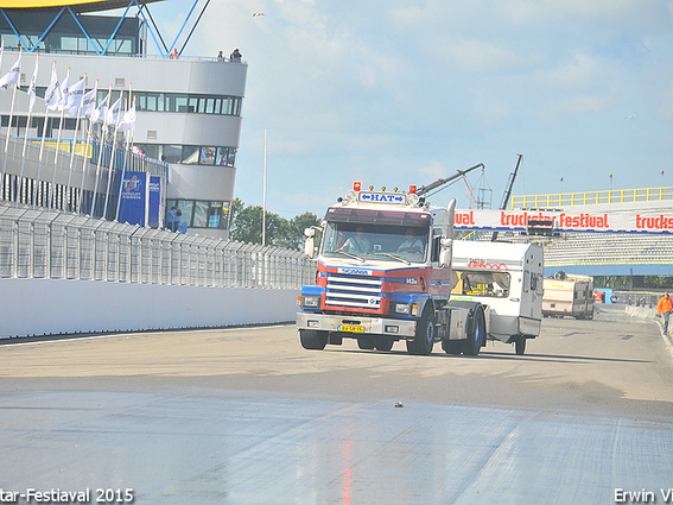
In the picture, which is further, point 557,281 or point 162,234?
point 557,281

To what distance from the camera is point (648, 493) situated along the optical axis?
680 cm

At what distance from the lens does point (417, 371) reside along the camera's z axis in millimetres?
16995

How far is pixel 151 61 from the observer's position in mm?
71468

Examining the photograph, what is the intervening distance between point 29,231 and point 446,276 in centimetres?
1012

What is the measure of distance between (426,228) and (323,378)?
6353 mm

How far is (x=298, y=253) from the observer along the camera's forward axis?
150ft

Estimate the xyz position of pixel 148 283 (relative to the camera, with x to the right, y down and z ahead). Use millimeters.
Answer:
(-5878, 967, 29726)

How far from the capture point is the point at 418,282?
2031 cm

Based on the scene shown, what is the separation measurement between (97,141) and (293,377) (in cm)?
5130

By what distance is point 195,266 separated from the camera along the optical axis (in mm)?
33404

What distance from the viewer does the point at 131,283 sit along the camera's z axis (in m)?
28.4

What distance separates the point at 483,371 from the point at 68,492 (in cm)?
1247

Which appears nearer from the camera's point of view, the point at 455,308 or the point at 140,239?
the point at 455,308

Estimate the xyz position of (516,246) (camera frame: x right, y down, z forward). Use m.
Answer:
(4.72, -0.15, 24.86)

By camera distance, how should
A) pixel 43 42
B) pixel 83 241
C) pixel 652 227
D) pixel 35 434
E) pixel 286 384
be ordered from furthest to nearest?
1. pixel 43 42
2. pixel 652 227
3. pixel 83 241
4. pixel 286 384
5. pixel 35 434

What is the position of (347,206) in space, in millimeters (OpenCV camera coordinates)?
(234, -1014, 20799)

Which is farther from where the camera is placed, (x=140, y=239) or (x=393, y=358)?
(x=140, y=239)

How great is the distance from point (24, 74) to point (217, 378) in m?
64.2

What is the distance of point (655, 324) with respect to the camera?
5760 centimetres

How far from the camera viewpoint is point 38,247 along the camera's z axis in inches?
926

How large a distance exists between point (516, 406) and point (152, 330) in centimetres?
1920

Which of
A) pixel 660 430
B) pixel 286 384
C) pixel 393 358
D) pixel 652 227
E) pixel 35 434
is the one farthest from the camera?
pixel 652 227
